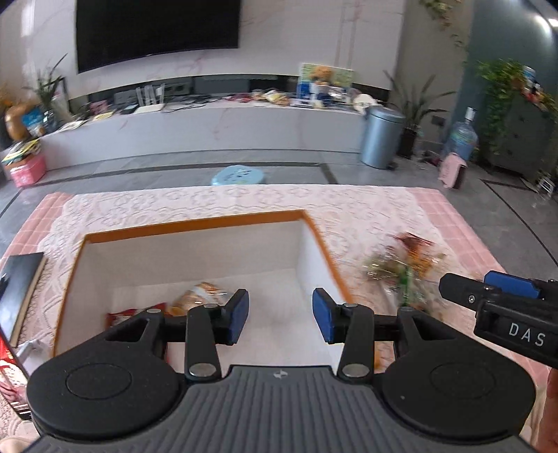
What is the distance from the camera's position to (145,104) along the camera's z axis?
1481mm

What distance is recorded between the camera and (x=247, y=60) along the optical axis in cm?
147.3

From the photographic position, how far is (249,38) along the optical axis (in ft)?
4.47

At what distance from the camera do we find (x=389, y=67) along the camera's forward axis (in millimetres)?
1581

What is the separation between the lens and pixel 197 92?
1616mm

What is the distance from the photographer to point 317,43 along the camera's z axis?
143.8 centimetres

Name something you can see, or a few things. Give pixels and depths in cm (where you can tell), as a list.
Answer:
- black notebook (19, 289)
- grey bin (382, 136): 150.4 cm
- blue stool (239, 174): 111.7 cm
- orange-rimmed white box (195, 225): 30.1 cm
- red snack packet (134, 312)

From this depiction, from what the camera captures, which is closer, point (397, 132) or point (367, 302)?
point (367, 302)

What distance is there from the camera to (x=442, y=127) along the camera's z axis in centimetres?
197.8

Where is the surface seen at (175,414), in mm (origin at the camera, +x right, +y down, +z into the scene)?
(-23, 39, 43)

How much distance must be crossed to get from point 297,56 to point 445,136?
1581 millimetres

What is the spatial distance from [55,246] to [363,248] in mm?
606

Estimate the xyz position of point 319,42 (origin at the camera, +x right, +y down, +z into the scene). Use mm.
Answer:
(275, -1321, 1435)

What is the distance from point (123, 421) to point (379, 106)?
184.9 centimetres

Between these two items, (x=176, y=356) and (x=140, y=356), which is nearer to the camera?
(x=140, y=356)

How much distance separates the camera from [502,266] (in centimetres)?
101.4

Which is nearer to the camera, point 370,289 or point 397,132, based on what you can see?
point 370,289

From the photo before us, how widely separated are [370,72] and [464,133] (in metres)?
1.03
